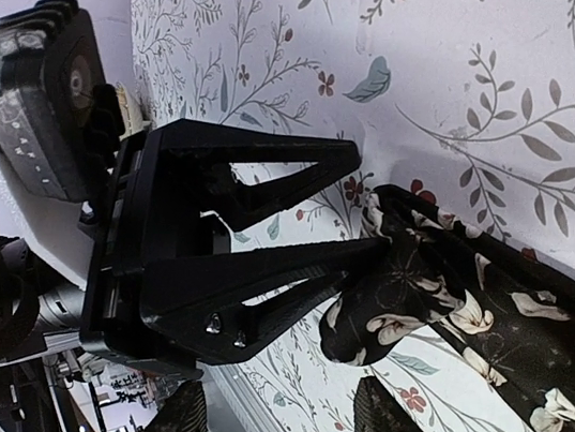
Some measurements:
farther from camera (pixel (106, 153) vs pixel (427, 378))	pixel (427, 378)
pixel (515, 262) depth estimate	9.7 cm
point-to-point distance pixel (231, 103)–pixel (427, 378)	20.9 cm
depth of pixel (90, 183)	9.0 cm
